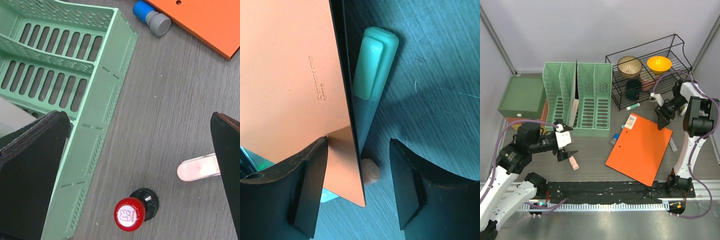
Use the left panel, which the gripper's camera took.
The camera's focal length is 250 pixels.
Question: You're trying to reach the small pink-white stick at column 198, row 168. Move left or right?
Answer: right

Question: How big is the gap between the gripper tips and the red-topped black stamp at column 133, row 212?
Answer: about 17.9 cm

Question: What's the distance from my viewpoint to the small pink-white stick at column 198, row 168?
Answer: about 30.7 cm

